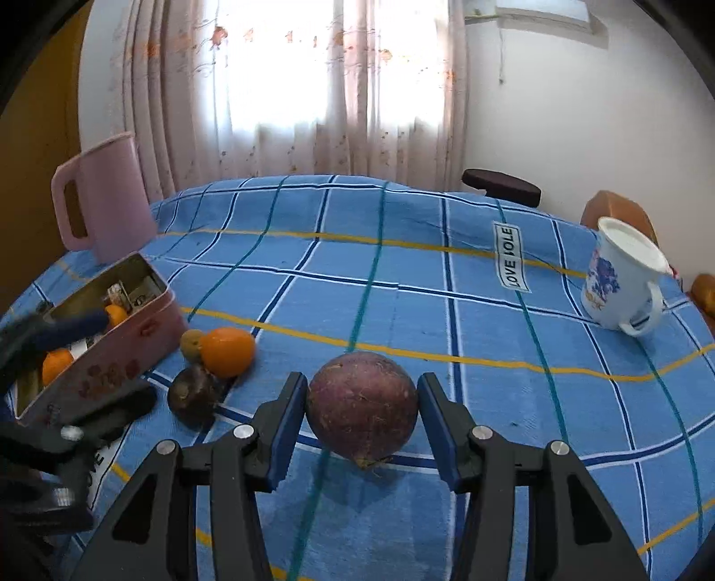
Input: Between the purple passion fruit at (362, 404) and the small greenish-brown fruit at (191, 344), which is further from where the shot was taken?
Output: The small greenish-brown fruit.
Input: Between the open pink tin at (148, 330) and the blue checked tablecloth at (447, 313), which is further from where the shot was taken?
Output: The blue checked tablecloth.
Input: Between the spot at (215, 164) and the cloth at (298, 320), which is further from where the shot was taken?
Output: The spot at (215, 164).
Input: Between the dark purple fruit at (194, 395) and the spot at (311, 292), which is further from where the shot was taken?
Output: The spot at (311, 292).
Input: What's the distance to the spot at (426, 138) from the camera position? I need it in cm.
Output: About 167.2 centimeters.
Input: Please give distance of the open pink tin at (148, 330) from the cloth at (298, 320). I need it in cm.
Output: About 12.5 centimeters.
